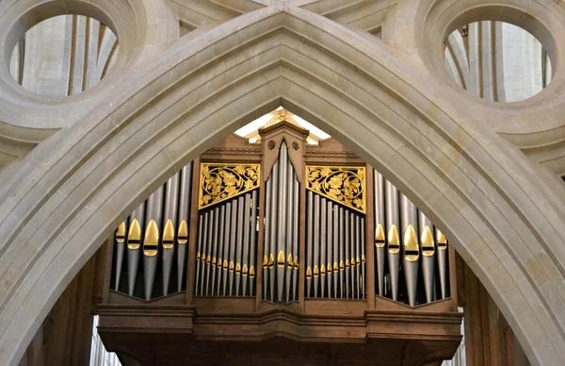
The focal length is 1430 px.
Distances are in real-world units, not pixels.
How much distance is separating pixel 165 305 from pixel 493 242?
411cm

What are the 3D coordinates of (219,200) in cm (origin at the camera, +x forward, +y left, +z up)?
(1427, 62, -17)

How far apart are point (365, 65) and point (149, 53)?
1.68 metres

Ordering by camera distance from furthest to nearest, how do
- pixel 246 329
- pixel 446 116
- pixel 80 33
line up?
pixel 80 33 → pixel 246 329 → pixel 446 116

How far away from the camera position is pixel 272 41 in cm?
1123

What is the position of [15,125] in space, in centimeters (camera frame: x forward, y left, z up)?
(1076, 200, 43)

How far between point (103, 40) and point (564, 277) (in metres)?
7.99

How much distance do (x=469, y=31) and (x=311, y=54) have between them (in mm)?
5612

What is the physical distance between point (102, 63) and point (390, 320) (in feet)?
16.6

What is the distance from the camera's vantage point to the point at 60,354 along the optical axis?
1347 cm

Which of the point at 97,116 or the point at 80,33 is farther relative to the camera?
the point at 80,33

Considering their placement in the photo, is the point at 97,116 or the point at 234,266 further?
the point at 234,266

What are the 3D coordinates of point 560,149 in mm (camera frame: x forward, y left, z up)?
(10641, -2065, 248)

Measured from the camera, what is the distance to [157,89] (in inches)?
427

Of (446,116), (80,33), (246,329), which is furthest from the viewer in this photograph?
(80,33)

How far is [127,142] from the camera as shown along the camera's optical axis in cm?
1073

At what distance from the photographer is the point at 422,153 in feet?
35.1

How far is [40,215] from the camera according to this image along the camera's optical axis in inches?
409

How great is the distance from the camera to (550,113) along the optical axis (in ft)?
35.3

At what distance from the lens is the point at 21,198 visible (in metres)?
10.4

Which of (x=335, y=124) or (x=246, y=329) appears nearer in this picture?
(x=335, y=124)

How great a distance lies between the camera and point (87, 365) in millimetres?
13781

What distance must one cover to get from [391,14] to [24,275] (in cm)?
354
